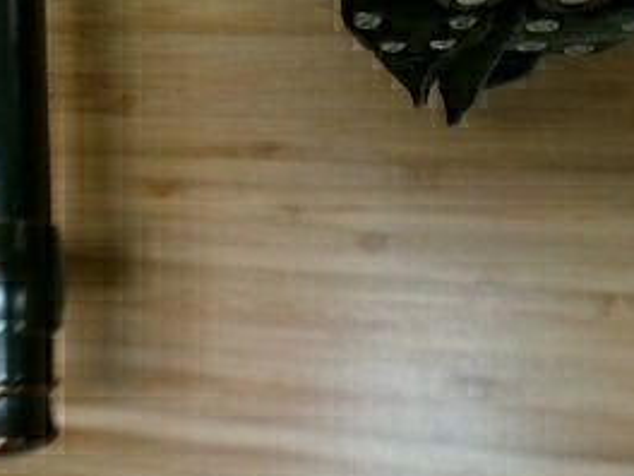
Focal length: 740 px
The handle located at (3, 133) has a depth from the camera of 195 mm.
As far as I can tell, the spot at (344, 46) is 261 mm from the camera.
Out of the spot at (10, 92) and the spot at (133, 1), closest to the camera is the spot at (10, 92).
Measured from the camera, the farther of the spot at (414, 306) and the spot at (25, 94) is the spot at (414, 306).
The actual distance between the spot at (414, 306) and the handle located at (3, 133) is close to 137 mm.
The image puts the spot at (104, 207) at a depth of 268 mm.
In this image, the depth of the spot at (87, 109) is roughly 273 mm.
